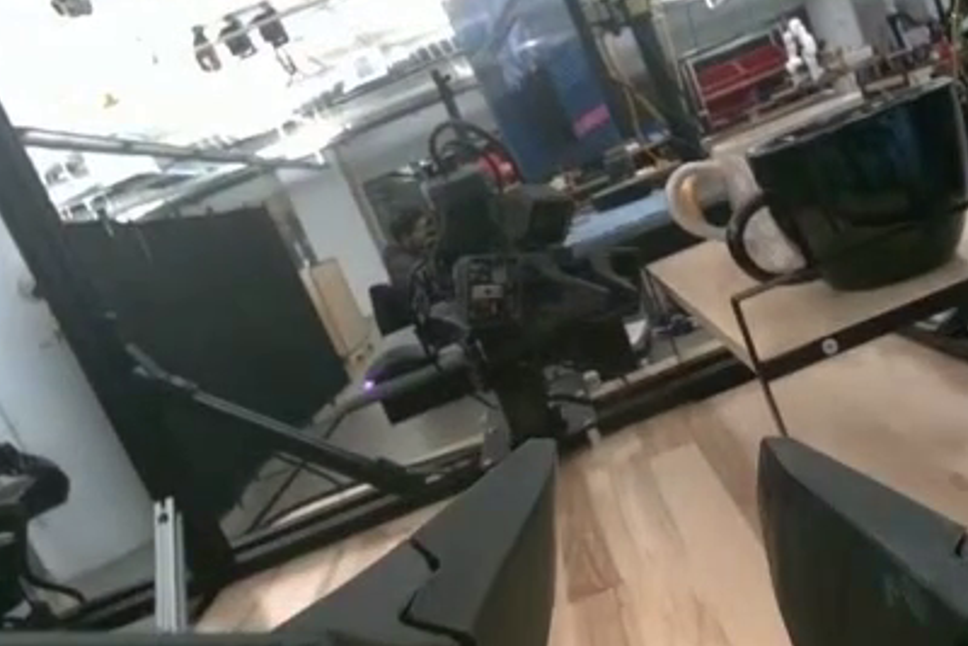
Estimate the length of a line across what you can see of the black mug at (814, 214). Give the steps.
Actual size ≈ 12.6 cm
Edges: (729, 243), (966, 164)
Size in pixels = √((966 - 729)² + (243 - 164)²) = 250 px
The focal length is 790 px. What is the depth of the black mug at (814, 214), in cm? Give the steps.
Distance = focal length · actual size / size in pixels = 790 · 12.6 / 250 = 39.8 cm
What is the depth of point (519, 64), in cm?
131.2
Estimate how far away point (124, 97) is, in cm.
400.0
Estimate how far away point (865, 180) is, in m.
0.390
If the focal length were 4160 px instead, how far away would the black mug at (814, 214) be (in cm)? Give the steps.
Distance = focal length · actual size / size in pixels = 4160 · 12.6 / 250 = 209.7 cm
